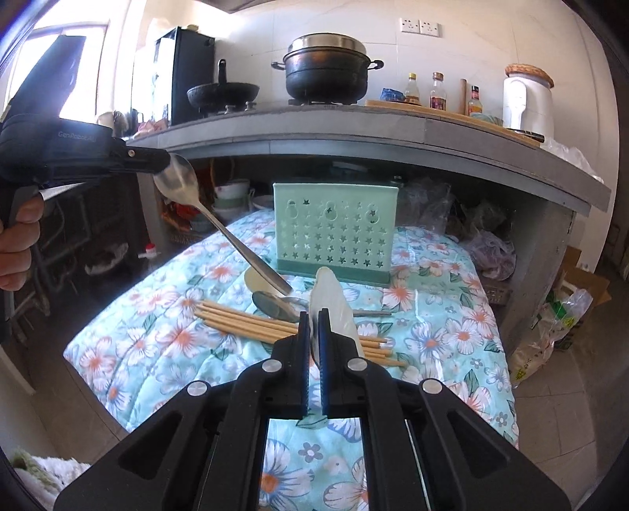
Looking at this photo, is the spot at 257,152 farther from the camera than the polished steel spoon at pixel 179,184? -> yes
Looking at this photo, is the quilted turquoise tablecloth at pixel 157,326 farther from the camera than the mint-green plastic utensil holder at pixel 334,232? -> no
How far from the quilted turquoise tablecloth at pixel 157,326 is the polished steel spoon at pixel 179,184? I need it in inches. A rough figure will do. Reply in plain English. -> The vector from the polished steel spoon at pixel 179,184 to the quilted turquoise tablecloth at pixel 157,326 has a length of 7 inches.
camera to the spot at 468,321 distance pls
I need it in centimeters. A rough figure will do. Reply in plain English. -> Looking through the camera, the spot at 468,321 is about 28 centimeters away.
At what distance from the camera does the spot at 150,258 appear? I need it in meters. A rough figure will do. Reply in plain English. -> The distance between the lens and the spot at 150,258 is 0.82 meters.
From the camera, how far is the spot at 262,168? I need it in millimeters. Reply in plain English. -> Seen from the camera, the spot at 262,168 lies at a depth of 1138 millimeters.
